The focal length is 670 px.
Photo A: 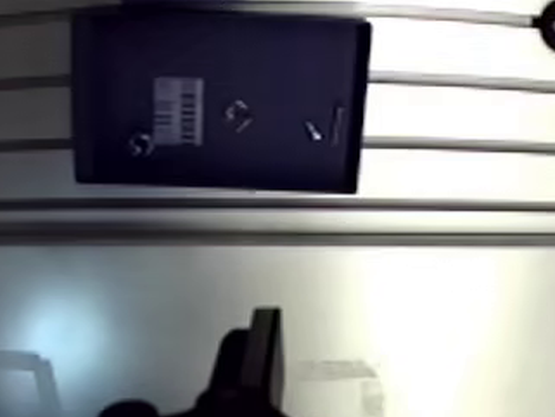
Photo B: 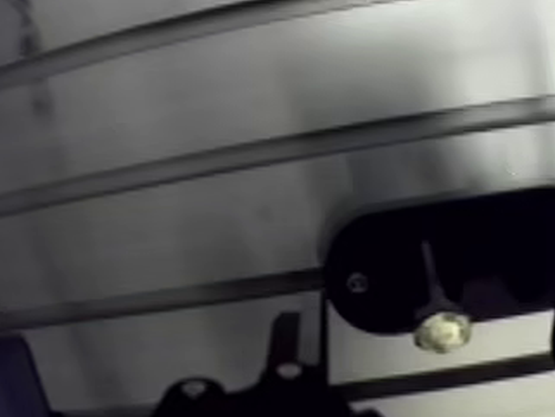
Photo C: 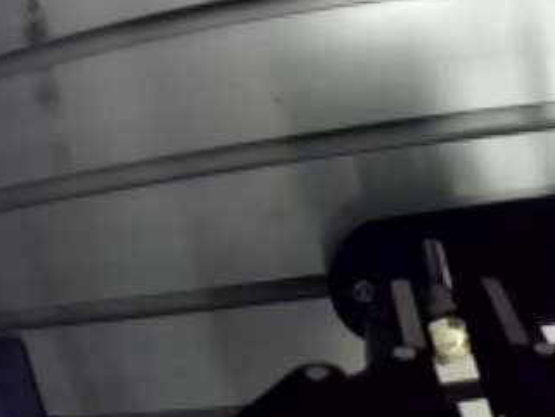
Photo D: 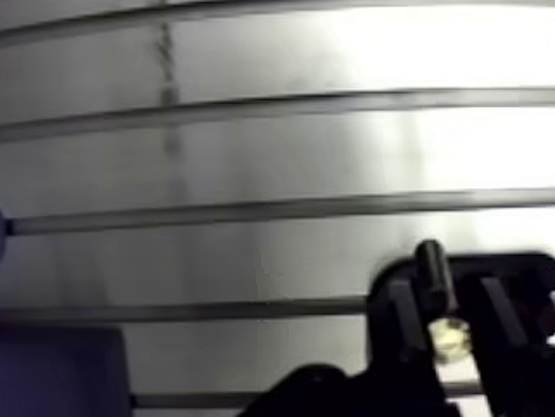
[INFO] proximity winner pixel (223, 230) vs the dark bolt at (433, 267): The dark bolt at (433, 267).
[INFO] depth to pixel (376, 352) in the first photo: 22 in.
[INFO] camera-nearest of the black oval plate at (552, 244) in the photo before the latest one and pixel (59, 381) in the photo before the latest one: The black oval plate at (552, 244) in the photo before the latest one.
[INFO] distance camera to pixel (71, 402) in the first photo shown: 23 in.
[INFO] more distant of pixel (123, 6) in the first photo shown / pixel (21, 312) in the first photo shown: Pixel (21, 312) in the first photo shown.
